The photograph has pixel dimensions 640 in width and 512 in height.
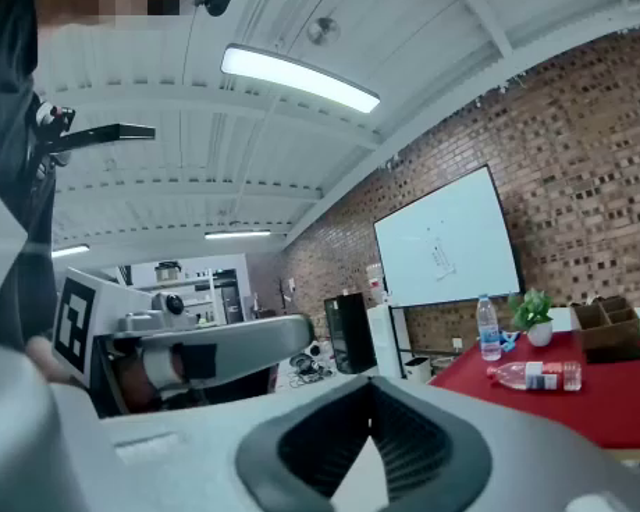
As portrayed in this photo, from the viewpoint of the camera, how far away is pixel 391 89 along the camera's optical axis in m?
1.79

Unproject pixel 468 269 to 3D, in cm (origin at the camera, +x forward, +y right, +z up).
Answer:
(126.2, 105.4, -8.3)

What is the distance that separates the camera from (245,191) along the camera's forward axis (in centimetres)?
329.2

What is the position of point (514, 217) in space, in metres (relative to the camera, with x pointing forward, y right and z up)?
(1.157, 1.437, 0.329)

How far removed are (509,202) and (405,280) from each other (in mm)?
1114

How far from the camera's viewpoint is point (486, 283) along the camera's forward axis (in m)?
1.14

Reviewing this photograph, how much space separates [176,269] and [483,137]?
5.31 metres

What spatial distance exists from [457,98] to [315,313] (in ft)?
13.44

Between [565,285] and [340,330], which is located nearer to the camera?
[565,285]

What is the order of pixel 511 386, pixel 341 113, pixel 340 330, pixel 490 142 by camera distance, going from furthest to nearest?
pixel 340 330, pixel 341 113, pixel 490 142, pixel 511 386

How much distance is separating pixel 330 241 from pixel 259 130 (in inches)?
77.79

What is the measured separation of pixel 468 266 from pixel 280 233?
14.287ft

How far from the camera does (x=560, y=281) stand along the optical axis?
85.3 centimetres

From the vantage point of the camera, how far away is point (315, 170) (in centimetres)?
323.3

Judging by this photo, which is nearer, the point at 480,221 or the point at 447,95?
the point at 480,221

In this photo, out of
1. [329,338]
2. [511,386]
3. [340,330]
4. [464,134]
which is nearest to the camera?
[511,386]

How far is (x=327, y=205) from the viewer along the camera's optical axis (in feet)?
11.61

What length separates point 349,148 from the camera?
2781 millimetres

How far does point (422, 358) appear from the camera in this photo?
1.95 m

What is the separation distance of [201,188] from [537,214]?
12.742ft

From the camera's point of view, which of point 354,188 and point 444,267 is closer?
point 444,267

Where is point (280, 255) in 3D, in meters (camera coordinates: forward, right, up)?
(5.939, -1.099, 0.023)

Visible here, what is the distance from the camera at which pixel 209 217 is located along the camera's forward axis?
162.33 inches
